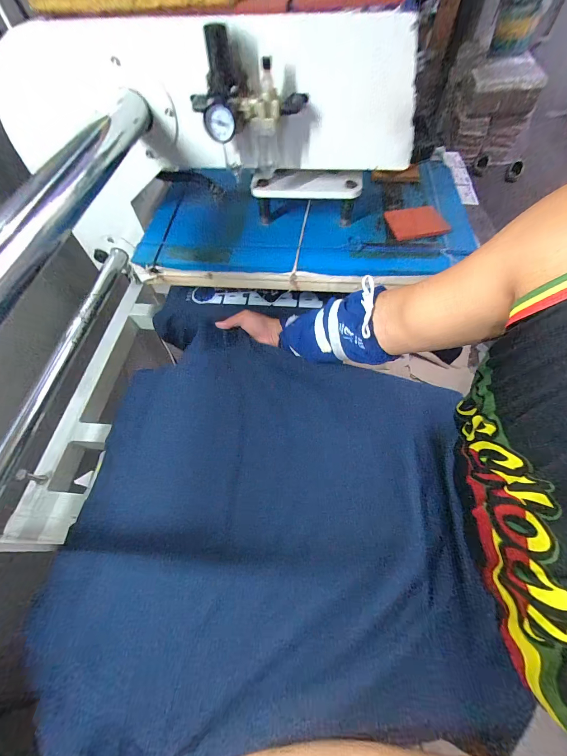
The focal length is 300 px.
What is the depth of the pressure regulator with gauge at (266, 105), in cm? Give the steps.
Edge pixels: (205, 24), (296, 114)
Physical size ≈ 15.8 cm
Size in pixels = √((296 - 205)² + (114 - 24)²) = 128 px
Depth = focal length · physical size / size in pixels = 300 · 15.8 / 128 = 37.0 cm
